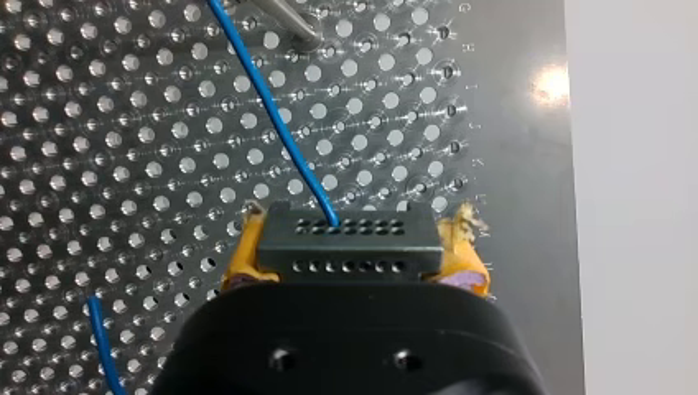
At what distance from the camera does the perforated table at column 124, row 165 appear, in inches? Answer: Around 11.3 inches.
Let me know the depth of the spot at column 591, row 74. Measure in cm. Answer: Around 26.0 centimeters.
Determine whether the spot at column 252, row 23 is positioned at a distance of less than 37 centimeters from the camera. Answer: Yes.
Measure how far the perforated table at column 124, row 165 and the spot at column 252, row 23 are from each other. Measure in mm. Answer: Around 110 millimeters.
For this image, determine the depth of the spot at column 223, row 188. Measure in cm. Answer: Around 28.4 centimeters.
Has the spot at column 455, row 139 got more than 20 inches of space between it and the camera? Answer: No.
